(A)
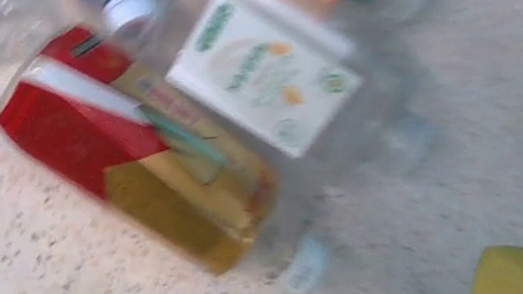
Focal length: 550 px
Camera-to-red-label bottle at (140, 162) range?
25.9 cm

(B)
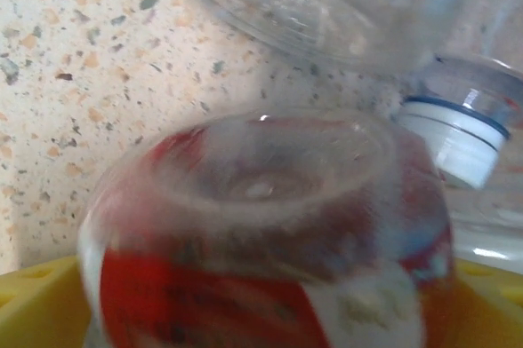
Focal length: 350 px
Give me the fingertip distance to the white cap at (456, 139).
7.0 cm

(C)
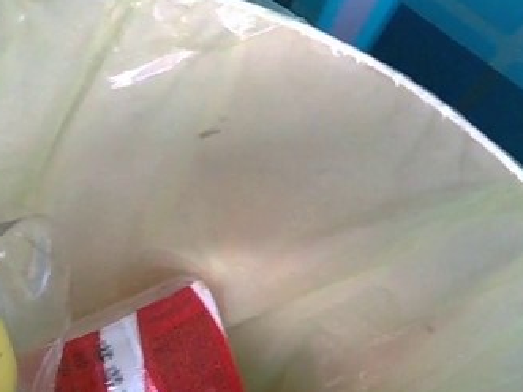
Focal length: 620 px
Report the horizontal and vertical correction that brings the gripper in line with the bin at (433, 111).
Right 2.8 cm, then up 0.8 cm

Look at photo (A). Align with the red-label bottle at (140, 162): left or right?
Left

